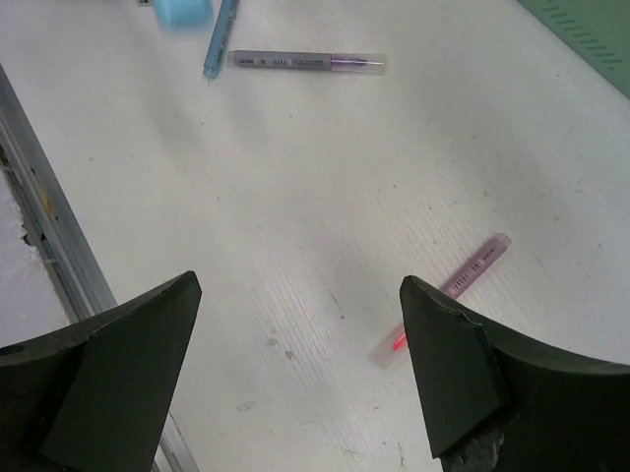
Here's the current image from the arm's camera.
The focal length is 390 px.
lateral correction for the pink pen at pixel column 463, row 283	Right
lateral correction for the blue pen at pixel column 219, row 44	Left
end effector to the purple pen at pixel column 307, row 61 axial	0.199 m
